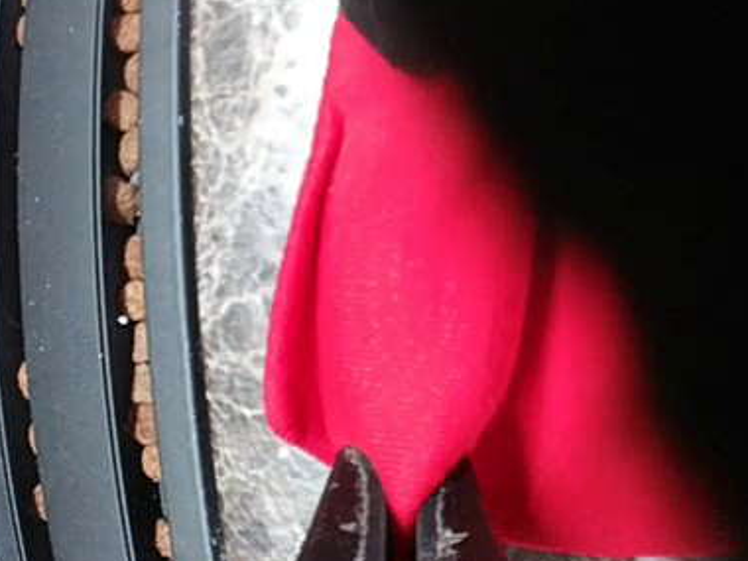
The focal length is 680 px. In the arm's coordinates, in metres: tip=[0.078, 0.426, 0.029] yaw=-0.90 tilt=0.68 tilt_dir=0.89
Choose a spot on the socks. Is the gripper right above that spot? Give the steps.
Socks: at (414, 282)
Where the gripper would land: (427, 444)
Error right in the picture ≈ 0.002 m
Error up in the picture ≈ 0.025 m
Picture right, in the arm's axes = (cos(yaw), sin(yaw)) = (cos(-0.90), sin(-0.90)) = (0.622, -0.783)
Picture up, in the arm's axes = (-sin(yaw), cos(yaw)) = (0.783, 0.622)
Move = error right × picture right + error up × picture up = 0.002 × (0.622, -0.783) + 0.025 × (0.783, 0.622) = (0.021, 0.014) m
New position = tip + move = (0.078, 0.426) + (0.021, 0.014) = (0.099, 0.440) m
Length of the move = √(0.021² + 0.014²) = 0.025 m
Lined up (within 0.02 m)? 0.025 ≥ 0.02, so no
